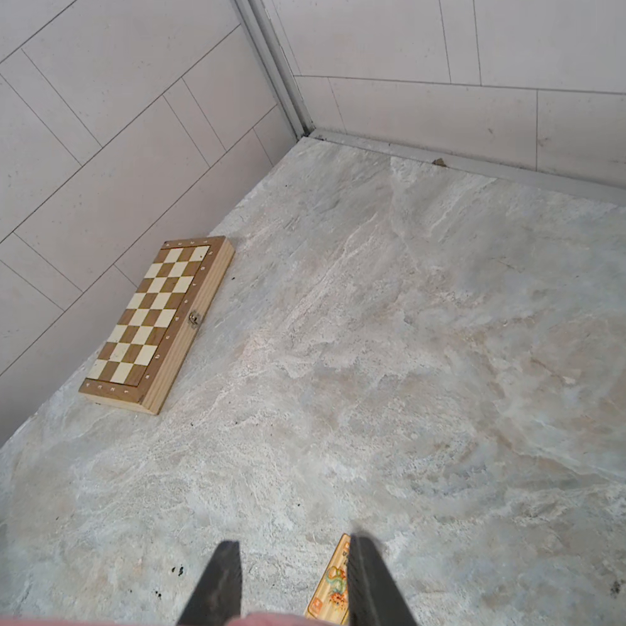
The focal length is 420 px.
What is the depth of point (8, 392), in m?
0.639
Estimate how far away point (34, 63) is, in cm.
51.3
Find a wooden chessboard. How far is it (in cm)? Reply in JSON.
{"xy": [132, 375], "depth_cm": 50.5}
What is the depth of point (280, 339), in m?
0.476
